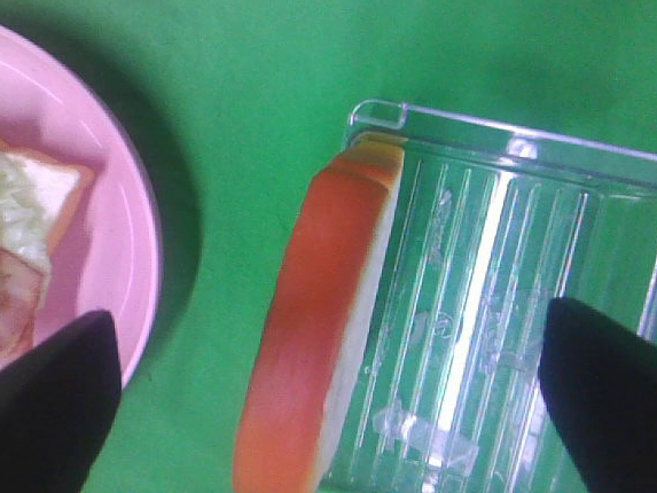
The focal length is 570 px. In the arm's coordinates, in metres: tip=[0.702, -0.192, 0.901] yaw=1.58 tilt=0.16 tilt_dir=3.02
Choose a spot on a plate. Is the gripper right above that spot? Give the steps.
Plate: pixel (14, 86)
Where the gripper would land: (320, 307)
Offset right in the picture ≈ -0.133 m
Offset up in the picture ≈ 0.049 m
Picture right, in the arm's axes = (cos(yaw), sin(yaw)) = (cos(1.58), sin(1.58)) = (-0.009, 1.000)
Picture up, in the arm's axes = (-sin(yaw), cos(yaw)) = (-1.000, -0.009)
Move = offset right × picture right + offset up × picture up = -0.133 × (-0.009, 1.000) + 0.049 × (-1.000, -0.009) = (-0.048, -0.133) m
Target = tip + move = (0.702, -0.192) + (-0.048, -0.133) = (0.654, -0.325) m
Length of the move = √((-0.048)² + (-0.133)²) = 0.141 m
Lined up (within 0.02 m)? 0.141 ≥ 0.02, so no
